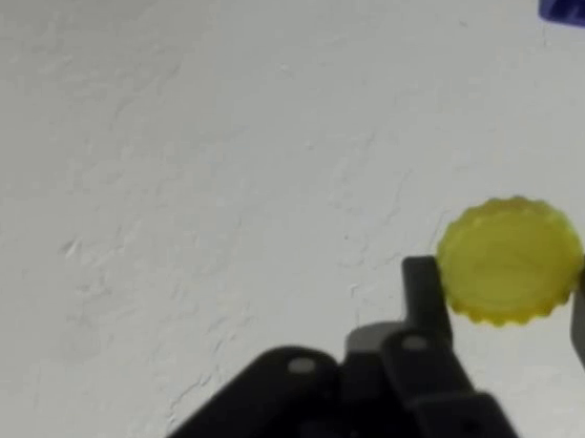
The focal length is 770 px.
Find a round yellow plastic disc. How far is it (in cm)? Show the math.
Pixel: (509, 249)
Edges: (497, 199), (524, 321)
Span in the image = sqrt((524 - 497)^2 + (321 - 199)^2) = 125 px
Actual span: about 2.7 cm
Distance = focal length * actual span / span in the image = 770 * 2.7 / 125 = 16.6 cm
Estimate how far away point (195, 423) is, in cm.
10.4
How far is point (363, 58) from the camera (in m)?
0.336
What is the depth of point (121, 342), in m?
0.237
